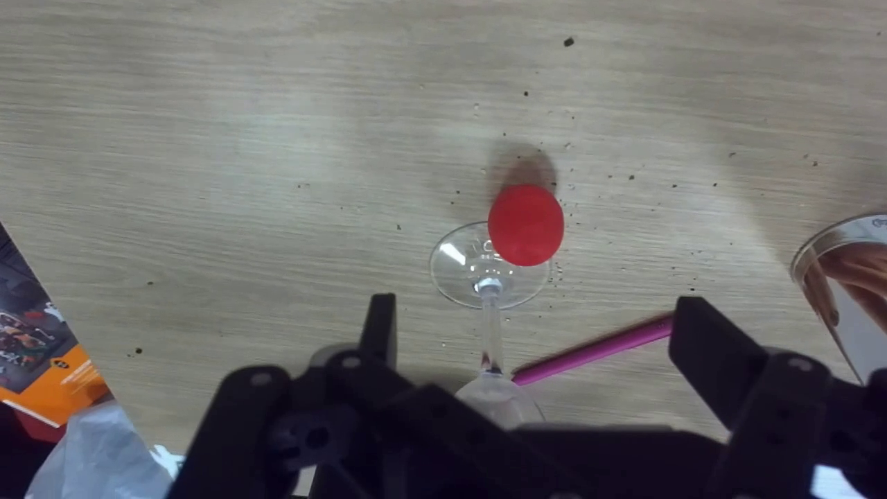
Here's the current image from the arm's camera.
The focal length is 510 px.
### 2.1 cm of clearance, enough for the red ball? Format: JSON
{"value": false}

### Of the pink pen and the red ball, which is a longer way from the camera? Format: JSON
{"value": "pink pen"}

